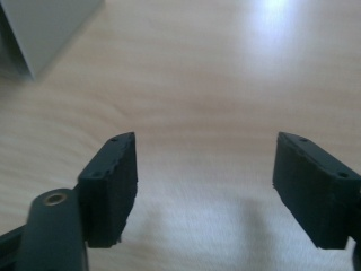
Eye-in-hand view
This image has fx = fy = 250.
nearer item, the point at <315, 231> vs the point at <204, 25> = the point at <315, 231>
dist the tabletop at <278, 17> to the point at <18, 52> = 21.8 centimeters
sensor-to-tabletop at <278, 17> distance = 22.4 centimeters
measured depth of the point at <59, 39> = 20.0 centimeters
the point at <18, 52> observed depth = 17.6 centimeters
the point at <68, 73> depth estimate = 19.1 centimeters
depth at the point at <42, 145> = 15.3 centimeters
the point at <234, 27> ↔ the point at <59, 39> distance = 14.9 centimeters
